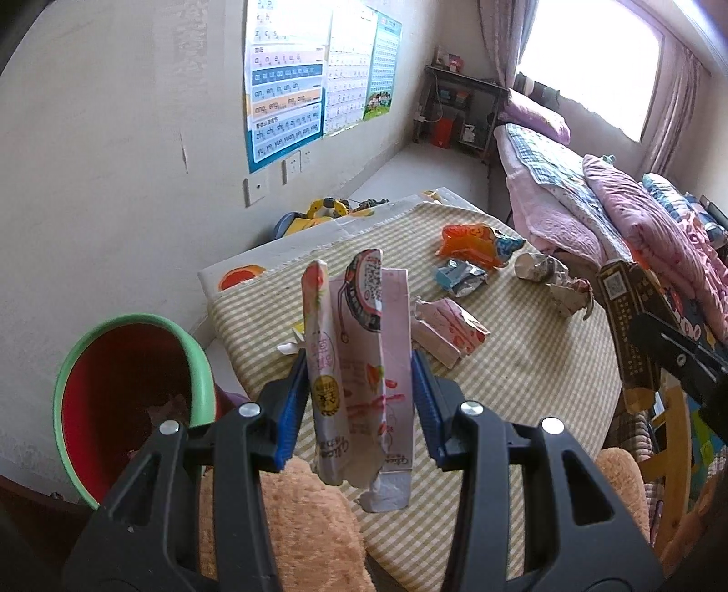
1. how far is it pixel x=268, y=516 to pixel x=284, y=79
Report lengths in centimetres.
87.2 centimetres.
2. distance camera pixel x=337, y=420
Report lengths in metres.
0.093 metres.
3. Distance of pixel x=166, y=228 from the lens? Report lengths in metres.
0.487 metres.
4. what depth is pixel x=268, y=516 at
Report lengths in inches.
4.8 inches.
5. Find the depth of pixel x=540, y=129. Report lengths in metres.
1.581 metres.
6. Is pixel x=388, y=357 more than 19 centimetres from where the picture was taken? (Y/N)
N.
